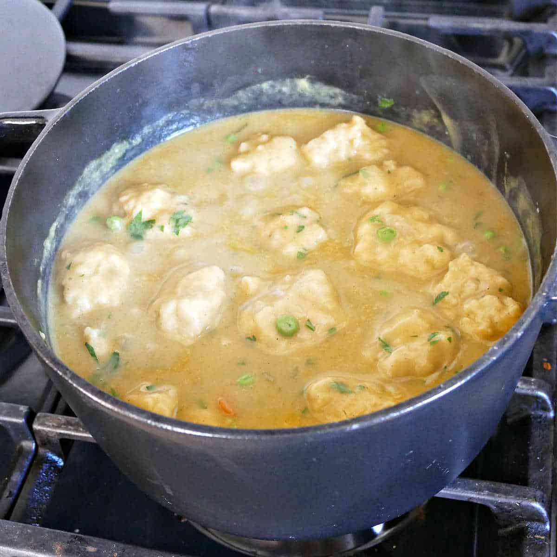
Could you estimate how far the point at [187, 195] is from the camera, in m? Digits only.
0.594
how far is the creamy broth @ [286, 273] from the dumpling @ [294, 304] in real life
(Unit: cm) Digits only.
3.3
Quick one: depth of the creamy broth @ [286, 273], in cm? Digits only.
54.2
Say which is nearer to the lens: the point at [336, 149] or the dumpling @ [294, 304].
dumpling @ [294, 304]
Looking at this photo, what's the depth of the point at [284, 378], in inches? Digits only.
19.4
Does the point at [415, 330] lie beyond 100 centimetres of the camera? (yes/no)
no
